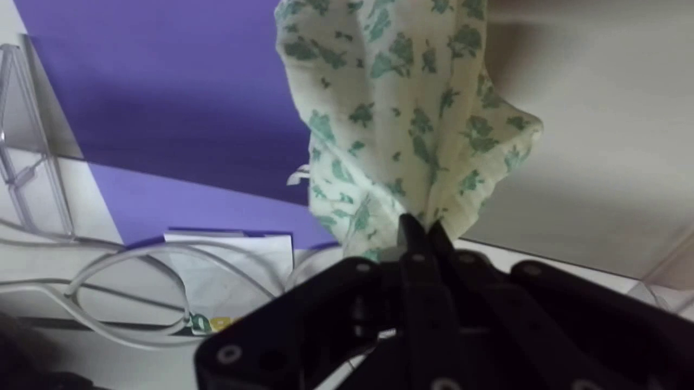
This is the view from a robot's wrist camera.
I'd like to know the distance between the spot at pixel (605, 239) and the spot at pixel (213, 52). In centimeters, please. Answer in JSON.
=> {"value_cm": 40.4}
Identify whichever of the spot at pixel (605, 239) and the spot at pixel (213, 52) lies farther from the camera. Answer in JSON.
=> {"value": "spot at pixel (605, 239)"}
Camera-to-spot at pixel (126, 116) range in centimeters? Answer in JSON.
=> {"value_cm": 32.5}
